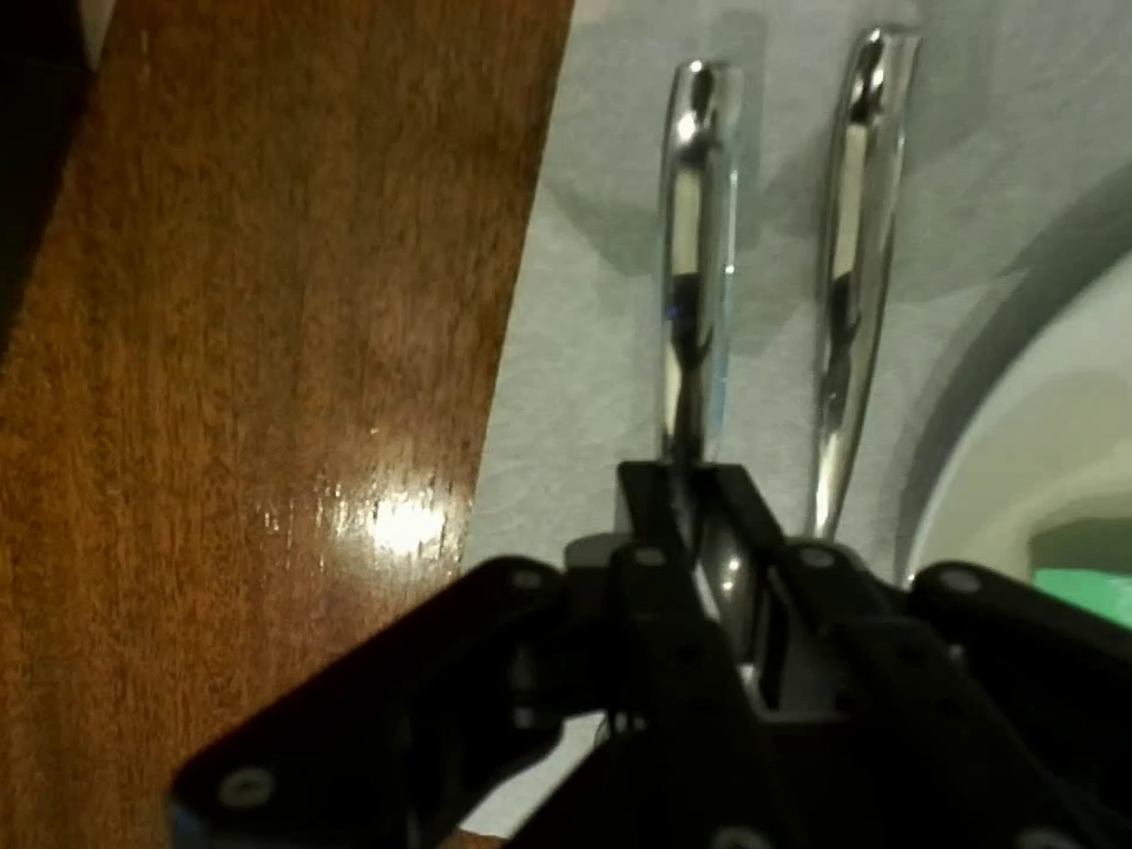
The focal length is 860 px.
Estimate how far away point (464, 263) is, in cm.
22.3
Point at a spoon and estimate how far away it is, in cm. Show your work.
Location: (861, 237)
Endpoints: (823, 276), (887, 285)
Span in the image = sqrt((887 - 823)^2 + (285 - 276)^2) = 65 px
True span ≈ 1.6 cm
Depth = focal length * true span / span in the image = 860 * 1.6 / 65 = 21.2 cm
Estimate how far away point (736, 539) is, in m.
0.143
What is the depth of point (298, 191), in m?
0.220
